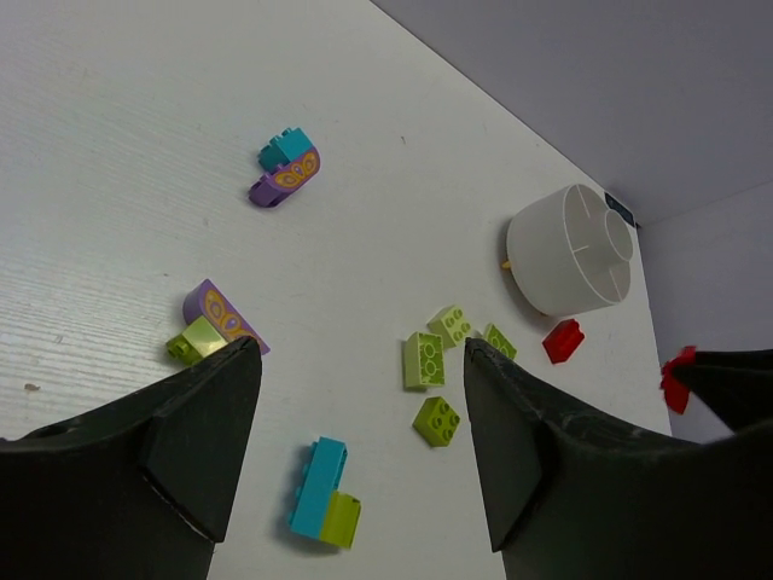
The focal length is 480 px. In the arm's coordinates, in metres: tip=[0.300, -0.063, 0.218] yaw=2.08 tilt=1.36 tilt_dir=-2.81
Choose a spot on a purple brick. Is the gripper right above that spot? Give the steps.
Purple brick: at (274, 186)
Spot straight below the gripper: (157, 421)
Offset right in the picture: about 0.042 m
Offset up in the picture: about 0.175 m
Picture right, in the arm's axes = (cos(yaw), sin(yaw)) = (cos(2.08), sin(2.08)) = (-0.487, 0.873)
Picture up, in the arm's axes = (-sin(yaw), cos(yaw)) = (-0.873, -0.487)
Move = offset right * picture right + offset up * picture up = 0.042 * (-0.487, 0.873) + 0.175 * (-0.873, -0.487) = (-0.173, -0.049) m
New position = tip + move = (0.300, -0.063) + (-0.173, -0.049) = (0.127, -0.112) m
Distance to move = sqrt((-0.173)^2 + (-0.049)^2) = 0.180 m
Lined up (within 0.02 m)? 0.180 >= 0.02, so no
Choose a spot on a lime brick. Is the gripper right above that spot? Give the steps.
Lime brick: at (436, 422)
Spot straight below the gripper: (157, 421)
Offset right in the picture: about 0.225 m
Offset up in the picture: about 0.020 m
Picture right, in the arm's axes = (cos(yaw), sin(yaw)) = (cos(2.08), sin(2.08)) = (-0.487, 0.873)
Picture up, in the arm's axes = (-sin(yaw), cos(yaw)) = (-0.873, -0.487)
Move = offset right * picture right + offset up * picture up = 0.225 * (-0.487, 0.873) + 0.020 * (-0.873, -0.487) = (-0.127, 0.187) m
New position = tip + move = (0.300, -0.063) + (-0.127, 0.187) = (0.173, 0.124) m
Distance to move = sqrt((-0.127)^2 + 0.187^2) = 0.226 m
Lined up (within 0.02 m)? 0.226 >= 0.02, so no
